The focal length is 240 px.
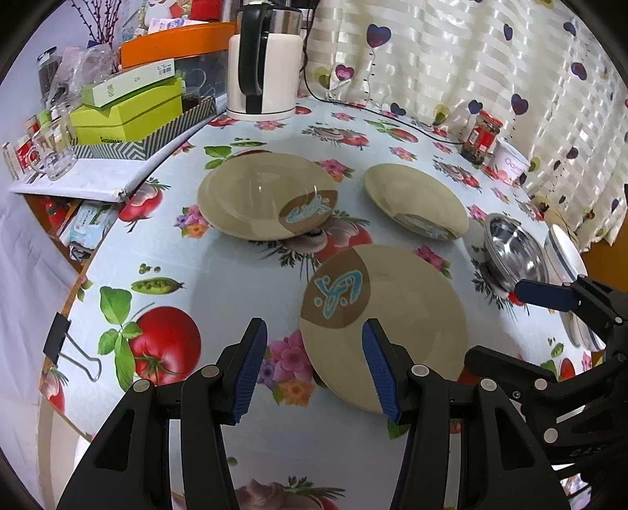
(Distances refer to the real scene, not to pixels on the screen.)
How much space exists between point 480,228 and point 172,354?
0.401 meters

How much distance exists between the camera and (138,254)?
0.196 metres

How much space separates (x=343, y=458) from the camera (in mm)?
126

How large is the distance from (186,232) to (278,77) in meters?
0.326

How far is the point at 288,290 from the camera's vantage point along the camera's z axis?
198 mm

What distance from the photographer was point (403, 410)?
64mm

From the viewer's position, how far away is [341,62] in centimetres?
45.6

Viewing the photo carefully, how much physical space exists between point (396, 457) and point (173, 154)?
1.442 feet

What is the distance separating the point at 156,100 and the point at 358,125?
0.397m

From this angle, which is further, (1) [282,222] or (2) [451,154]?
(2) [451,154]

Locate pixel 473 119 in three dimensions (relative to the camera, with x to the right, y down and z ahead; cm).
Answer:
(43.1, -38.6, 45.0)

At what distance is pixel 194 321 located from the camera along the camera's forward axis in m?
0.171

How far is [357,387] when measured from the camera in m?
0.150

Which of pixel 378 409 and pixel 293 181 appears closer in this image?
pixel 378 409

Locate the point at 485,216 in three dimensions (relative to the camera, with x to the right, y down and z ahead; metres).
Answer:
(0.284, -0.078, 0.317)

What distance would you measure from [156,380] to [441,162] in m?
0.545

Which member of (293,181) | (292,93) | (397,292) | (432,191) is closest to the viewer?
(397,292)

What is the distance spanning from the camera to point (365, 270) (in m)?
0.210

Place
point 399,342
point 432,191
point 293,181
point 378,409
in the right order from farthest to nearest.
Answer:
point 432,191 > point 293,181 > point 399,342 > point 378,409

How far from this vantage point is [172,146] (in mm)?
332

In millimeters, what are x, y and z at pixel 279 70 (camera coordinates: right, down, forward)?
(-57, -340, 321)

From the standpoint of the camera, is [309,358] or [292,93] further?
[292,93]

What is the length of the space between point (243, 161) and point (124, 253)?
0.176 metres
